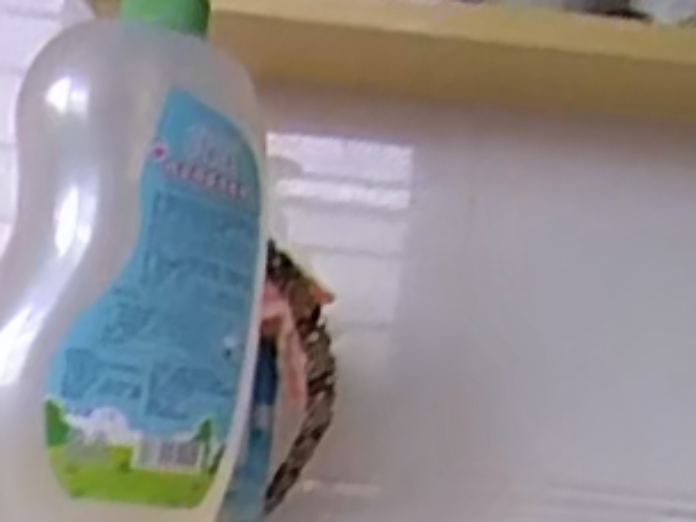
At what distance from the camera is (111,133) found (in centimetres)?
54.7

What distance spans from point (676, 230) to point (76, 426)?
1.265 feet

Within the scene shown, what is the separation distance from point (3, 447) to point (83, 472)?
3.4 centimetres

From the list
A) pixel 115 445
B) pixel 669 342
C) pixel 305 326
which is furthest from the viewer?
pixel 669 342

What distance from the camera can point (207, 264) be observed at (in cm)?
53.4

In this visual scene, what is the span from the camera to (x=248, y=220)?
0.56 metres

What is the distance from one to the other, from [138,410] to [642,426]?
367mm

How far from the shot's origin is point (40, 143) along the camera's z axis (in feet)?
1.74

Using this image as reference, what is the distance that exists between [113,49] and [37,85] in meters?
0.04

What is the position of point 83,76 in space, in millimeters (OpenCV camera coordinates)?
(-102, -71, 540)

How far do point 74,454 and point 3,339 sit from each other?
1.99 inches

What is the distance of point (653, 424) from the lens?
2.539ft

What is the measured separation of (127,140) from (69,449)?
12.8 cm

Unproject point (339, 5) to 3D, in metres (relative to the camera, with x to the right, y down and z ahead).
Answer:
(-0.004, -0.134, 0.717)

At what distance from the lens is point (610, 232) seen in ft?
2.57

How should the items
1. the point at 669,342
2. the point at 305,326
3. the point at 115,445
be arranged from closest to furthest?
1. the point at 115,445
2. the point at 305,326
3. the point at 669,342

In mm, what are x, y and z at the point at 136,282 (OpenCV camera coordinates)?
(-79, 8, 516)

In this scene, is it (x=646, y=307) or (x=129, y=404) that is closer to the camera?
(x=129, y=404)

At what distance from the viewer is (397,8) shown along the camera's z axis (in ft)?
2.32

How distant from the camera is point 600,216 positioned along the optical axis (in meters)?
0.79

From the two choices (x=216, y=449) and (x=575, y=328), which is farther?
(x=575, y=328)

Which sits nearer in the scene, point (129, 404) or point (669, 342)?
point (129, 404)

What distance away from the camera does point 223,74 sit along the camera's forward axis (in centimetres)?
55.6
